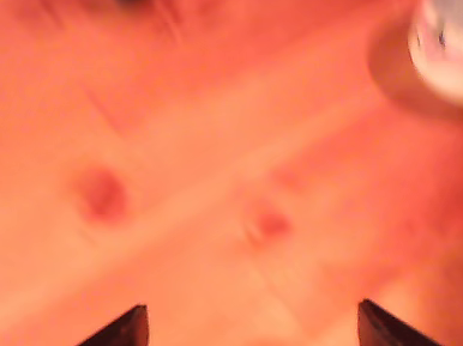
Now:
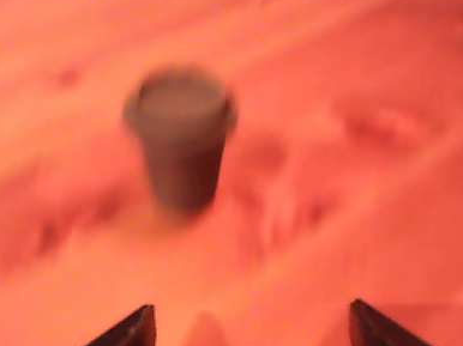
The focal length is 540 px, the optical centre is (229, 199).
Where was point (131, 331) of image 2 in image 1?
on the gripper
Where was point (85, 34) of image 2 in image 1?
out of view
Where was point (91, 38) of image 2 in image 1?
out of view
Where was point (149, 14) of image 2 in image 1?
out of view
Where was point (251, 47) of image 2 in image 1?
out of view
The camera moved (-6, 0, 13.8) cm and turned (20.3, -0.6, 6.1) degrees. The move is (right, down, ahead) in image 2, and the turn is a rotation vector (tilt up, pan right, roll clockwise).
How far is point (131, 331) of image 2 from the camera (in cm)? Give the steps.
Same point in image 1: it moves with the camera, so can't triangulate
Depth by eye ≈ 11.2 cm
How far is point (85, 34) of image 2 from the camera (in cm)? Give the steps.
Same point in image 1: out of view, so can't triangulate
Depth by eye ≈ 27.7 cm
